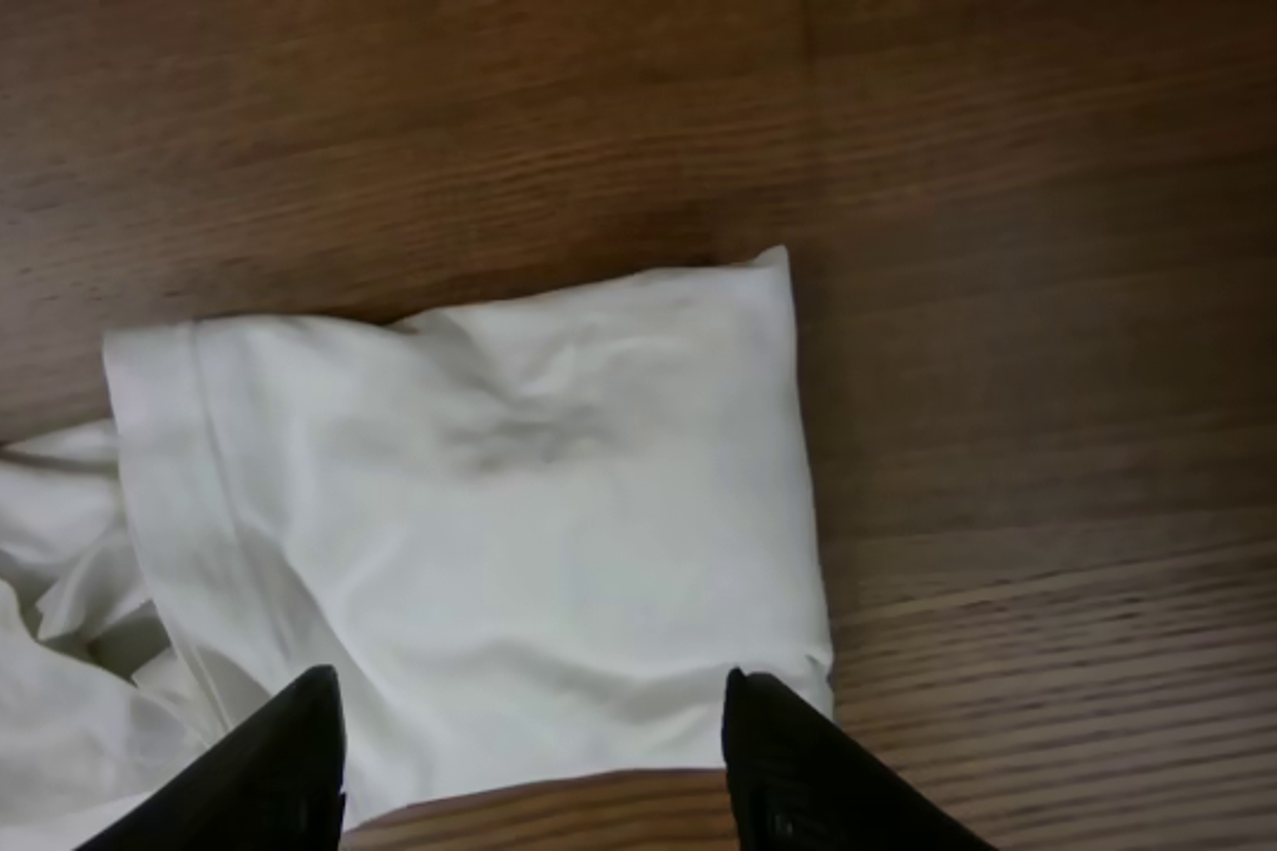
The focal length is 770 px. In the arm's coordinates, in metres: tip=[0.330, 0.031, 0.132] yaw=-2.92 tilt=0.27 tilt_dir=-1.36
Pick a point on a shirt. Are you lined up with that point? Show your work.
Shirt: pixel (488, 521)
Spot straight below the gripper: (552, 474)
Offset right in the picture: about -0.018 m
Offset up in the picture: about -0.013 m
Picture right, in the arm's axes = (cos(yaw), sin(yaw)) = (cos(-2.92), sin(-2.92)) = (-0.976, -0.220)
Picture up, in the arm's axes = (-sin(yaw), cos(yaw)) = (0.220, -0.976)
Move = offset right * picture right + offset up * picture up = -0.018 * (-0.976, -0.220) + (-0.013) * (0.220, -0.976) = (0.015, 0.017) m
Goal = tip + move = (0.330, 0.031) + (0.015, 0.017) = (0.345, 0.048) m
Distance to move = sqrt(0.015^2 + 0.017^2) = 0.023 m
Lined up (within 0.02 m)? 0.023 >= 0.02, so no
